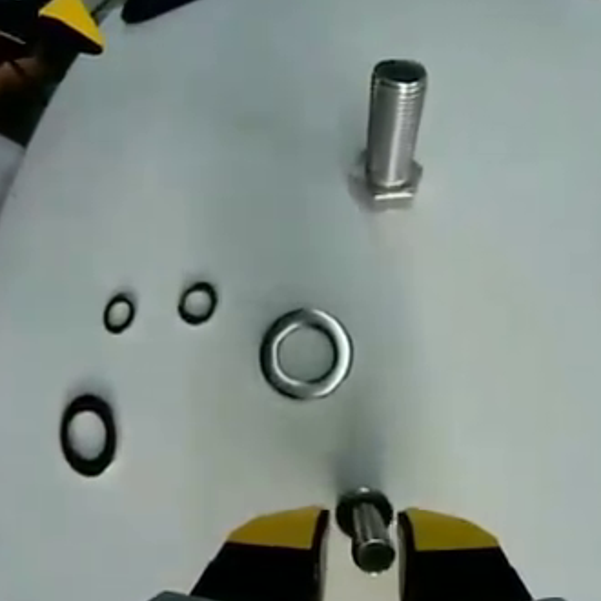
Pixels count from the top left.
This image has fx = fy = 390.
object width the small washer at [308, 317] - 35 mm.
